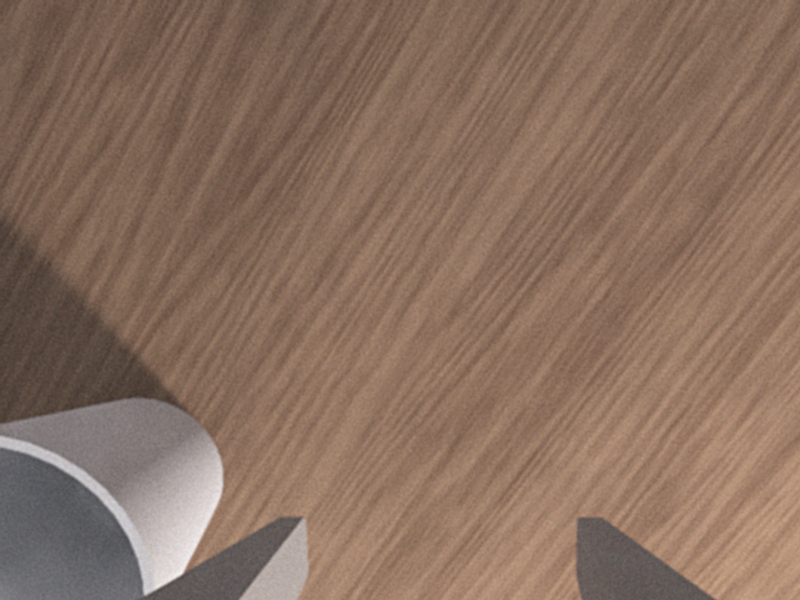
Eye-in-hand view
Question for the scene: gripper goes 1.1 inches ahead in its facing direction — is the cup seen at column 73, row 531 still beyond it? yes
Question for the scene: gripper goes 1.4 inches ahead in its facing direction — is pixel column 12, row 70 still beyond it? yes
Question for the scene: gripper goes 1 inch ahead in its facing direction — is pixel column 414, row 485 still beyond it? yes
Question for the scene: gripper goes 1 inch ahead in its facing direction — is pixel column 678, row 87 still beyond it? yes
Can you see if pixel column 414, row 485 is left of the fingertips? yes
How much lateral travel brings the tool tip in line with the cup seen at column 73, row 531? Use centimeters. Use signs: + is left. 14.4
